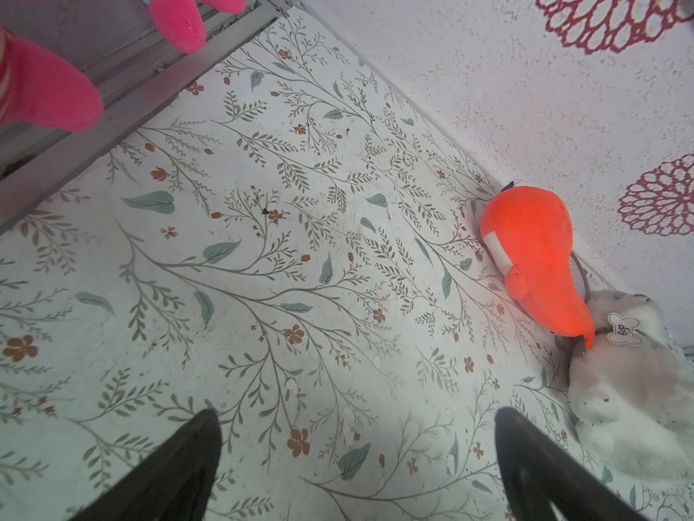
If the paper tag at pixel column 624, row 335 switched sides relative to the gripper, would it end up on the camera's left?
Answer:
yes
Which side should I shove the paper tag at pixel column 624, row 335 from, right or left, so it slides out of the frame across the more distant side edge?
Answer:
right
